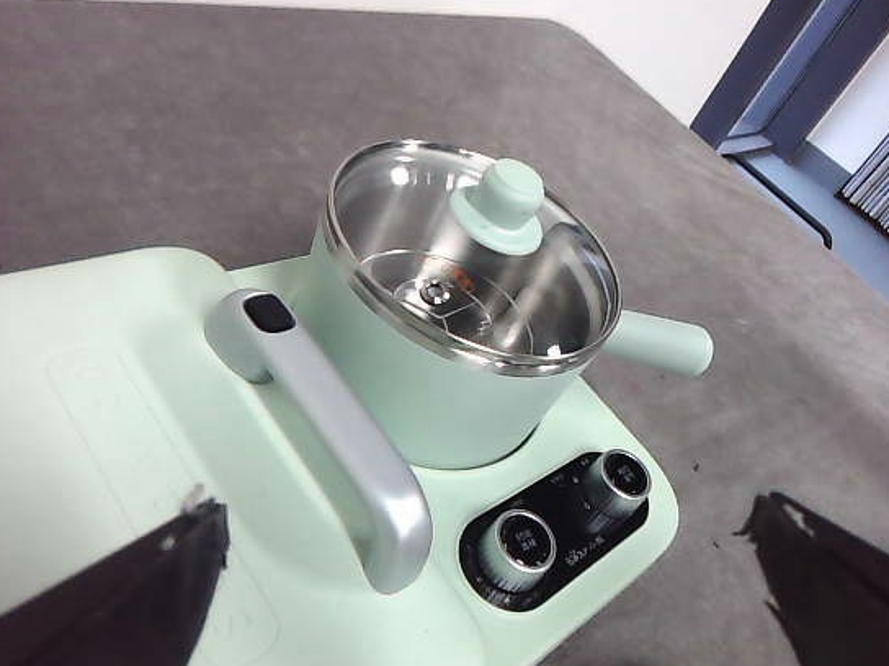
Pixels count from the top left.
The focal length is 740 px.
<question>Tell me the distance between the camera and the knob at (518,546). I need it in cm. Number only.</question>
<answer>34.9</answer>
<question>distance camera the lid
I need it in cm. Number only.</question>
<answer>36.5</answer>
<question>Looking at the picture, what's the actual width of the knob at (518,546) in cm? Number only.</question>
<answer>3.2</answer>
